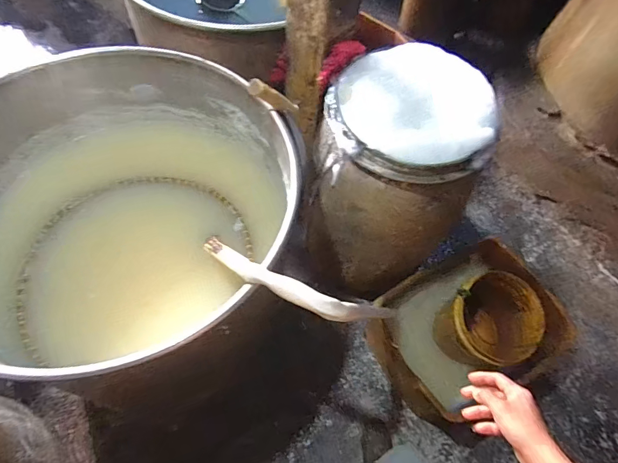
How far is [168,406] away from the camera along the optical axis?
1220mm

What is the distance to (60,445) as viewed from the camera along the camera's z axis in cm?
116.7

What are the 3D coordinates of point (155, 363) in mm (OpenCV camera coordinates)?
(-493, 423, 1237)

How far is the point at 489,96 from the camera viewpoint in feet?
2.964

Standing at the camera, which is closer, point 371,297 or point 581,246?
point 371,297

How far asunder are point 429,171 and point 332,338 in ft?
2.482

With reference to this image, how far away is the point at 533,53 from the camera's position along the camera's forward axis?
7.300ft

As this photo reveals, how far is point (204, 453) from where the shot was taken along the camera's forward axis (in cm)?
120.6

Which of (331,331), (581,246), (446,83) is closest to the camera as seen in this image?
(446,83)

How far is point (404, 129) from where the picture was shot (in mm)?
879

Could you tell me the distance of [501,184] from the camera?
1.879 meters

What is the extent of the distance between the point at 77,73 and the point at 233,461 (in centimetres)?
118.7

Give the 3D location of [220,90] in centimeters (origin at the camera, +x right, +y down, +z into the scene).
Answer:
(-22.7, -36.0, 99.8)

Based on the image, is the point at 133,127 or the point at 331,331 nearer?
the point at 133,127

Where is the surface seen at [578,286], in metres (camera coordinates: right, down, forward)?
(1.088, 0.223, 1.616)

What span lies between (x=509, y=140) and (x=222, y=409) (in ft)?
6.137

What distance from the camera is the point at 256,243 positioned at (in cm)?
130.0

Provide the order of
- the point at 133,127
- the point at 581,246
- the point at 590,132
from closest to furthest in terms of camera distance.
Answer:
1. the point at 133,127
2. the point at 581,246
3. the point at 590,132

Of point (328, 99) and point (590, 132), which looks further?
point (590, 132)

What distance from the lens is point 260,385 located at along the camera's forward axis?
1.318 metres

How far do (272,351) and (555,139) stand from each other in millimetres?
1716

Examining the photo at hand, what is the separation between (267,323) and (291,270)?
0.202 metres

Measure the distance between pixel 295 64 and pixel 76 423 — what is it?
1292mm
